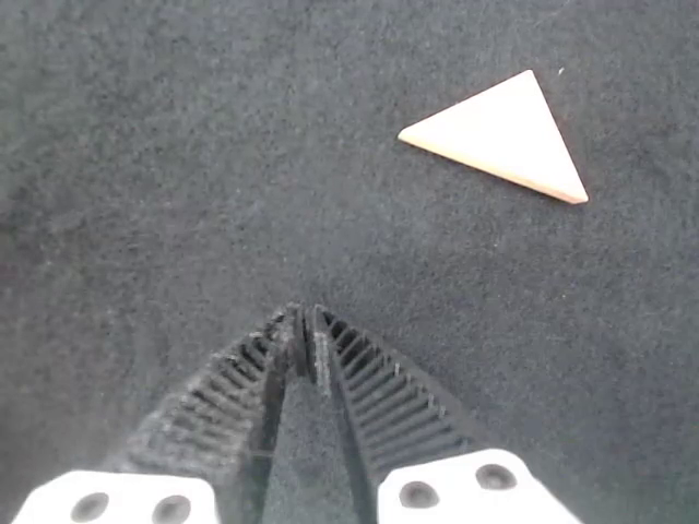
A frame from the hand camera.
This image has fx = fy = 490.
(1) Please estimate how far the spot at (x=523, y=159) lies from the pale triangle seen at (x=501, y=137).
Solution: Best guess: 0.8 cm.
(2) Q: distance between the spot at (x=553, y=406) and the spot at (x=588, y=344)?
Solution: Roughly 1.9 cm.
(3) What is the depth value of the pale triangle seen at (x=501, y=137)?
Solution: Looks like 12.3 cm.
